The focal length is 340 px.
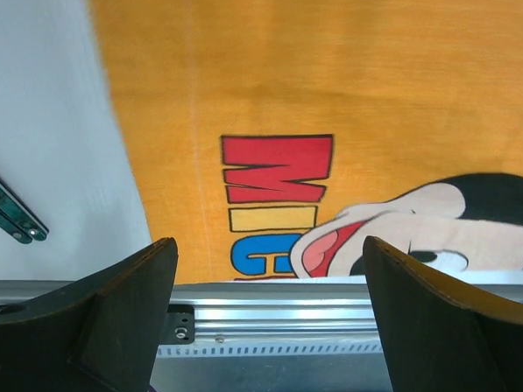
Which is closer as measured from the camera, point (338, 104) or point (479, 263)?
point (338, 104)

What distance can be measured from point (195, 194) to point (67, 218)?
0.354 ft

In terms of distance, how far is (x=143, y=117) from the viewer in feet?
0.727

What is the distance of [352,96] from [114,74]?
0.146 meters

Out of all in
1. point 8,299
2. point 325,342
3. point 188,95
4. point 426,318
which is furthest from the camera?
point 325,342

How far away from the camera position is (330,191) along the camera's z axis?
271 millimetres

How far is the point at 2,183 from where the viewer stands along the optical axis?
24.9 centimetres

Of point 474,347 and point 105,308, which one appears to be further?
point 105,308

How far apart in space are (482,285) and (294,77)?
1.111 ft

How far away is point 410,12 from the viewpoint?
189mm

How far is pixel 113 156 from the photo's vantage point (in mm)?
240

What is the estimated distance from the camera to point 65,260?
1.011ft

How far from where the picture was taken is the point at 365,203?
28.3 centimetres

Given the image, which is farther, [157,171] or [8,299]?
[8,299]

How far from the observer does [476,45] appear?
0.667 ft

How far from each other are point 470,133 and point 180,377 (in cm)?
47.4

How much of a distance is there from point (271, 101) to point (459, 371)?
180 millimetres

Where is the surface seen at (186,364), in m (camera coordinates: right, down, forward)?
(-0.101, 0.228, 0.458)

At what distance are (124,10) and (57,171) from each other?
12.7 cm

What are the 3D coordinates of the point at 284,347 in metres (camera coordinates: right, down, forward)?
(0.030, 0.199, 0.443)

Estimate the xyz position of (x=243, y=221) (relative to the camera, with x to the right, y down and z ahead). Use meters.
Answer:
(-0.015, 0.022, 0.288)

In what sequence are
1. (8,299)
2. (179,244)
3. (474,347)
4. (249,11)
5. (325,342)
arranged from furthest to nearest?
(325,342)
(8,299)
(179,244)
(249,11)
(474,347)

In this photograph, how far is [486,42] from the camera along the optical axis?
202 mm
